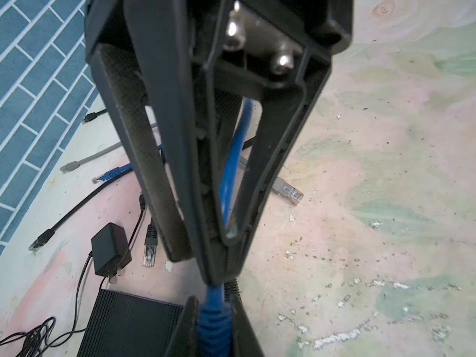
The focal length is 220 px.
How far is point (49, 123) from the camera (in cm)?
52.5
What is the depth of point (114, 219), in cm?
32.9
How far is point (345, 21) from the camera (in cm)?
6.7
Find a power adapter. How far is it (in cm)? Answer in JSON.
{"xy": [108, 241], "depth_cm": 27.4}
